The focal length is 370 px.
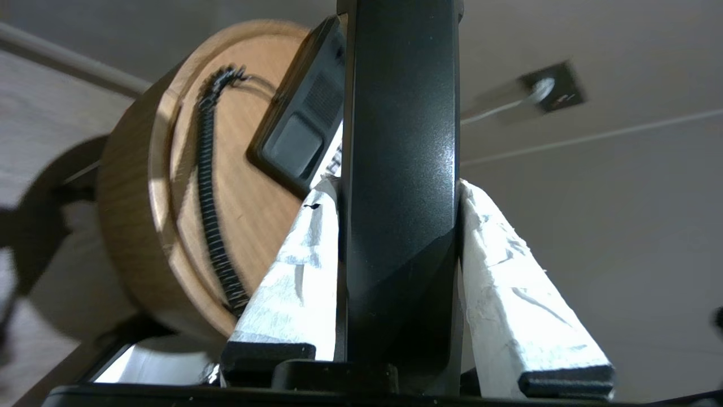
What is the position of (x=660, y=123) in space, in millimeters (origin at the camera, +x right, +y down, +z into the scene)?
(692, -202, 866)

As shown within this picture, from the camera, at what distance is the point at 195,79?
1.132 feet

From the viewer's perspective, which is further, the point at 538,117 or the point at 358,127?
the point at 538,117

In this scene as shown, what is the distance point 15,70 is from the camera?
2.254 feet

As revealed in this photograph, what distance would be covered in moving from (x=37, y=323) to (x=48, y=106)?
1.378 feet

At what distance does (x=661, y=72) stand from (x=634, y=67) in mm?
61

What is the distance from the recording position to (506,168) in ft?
3.607

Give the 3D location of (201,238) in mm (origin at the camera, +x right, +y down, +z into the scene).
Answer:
(-147, 27, 328)

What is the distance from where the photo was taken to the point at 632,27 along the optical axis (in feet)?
1.879

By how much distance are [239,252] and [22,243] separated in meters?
0.597

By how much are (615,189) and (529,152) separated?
0.796 feet

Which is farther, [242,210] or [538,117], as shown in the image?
[538,117]

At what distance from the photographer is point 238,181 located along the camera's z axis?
0.367 meters

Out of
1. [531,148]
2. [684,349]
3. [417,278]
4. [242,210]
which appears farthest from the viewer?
[531,148]

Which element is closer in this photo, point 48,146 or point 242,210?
point 242,210

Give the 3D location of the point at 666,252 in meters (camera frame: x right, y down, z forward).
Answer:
(0.664, 0.098, 0.813)

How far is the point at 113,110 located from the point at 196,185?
66.2cm

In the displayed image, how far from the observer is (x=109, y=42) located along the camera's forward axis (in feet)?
2.235

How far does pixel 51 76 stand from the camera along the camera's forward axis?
2.395 ft

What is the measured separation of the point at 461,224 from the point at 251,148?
32.3cm

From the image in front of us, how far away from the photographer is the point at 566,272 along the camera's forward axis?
0.932 meters

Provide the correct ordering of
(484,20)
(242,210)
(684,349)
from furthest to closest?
(684,349), (484,20), (242,210)

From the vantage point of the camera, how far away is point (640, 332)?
0.810m
